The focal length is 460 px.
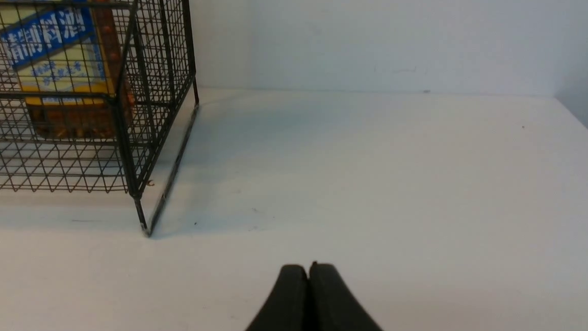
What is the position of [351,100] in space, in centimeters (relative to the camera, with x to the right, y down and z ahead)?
(7.2, -8.1, 58.0)

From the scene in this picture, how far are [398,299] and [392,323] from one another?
0.022m

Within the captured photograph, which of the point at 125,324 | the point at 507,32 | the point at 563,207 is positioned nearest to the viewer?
the point at 125,324

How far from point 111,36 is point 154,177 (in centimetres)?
12.8

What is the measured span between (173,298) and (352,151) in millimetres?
242

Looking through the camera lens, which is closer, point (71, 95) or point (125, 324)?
point (125, 324)

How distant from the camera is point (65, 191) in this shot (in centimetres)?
41.7

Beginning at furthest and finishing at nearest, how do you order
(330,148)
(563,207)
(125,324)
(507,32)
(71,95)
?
(507,32) > (330,148) > (563,207) > (71,95) > (125,324)

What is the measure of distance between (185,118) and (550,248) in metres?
0.385

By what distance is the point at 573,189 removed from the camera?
0.437 m

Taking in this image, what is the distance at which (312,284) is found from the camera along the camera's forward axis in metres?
0.101

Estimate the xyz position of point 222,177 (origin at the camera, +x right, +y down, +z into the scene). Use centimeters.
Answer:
(-6.8, 1.2, 44.0)

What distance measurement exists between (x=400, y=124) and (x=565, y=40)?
0.227 m

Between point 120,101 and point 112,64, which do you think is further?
point 112,64

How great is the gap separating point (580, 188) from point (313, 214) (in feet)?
0.839

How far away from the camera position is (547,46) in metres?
0.562

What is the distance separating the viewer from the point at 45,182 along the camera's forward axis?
16.75 inches

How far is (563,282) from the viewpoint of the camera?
1.120 ft

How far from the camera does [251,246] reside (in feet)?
1.198

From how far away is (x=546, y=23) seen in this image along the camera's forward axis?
547 mm

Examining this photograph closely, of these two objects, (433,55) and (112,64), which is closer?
(112,64)

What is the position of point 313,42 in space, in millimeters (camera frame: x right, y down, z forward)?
(24, -150, 568)

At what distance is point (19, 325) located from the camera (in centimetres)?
30.0
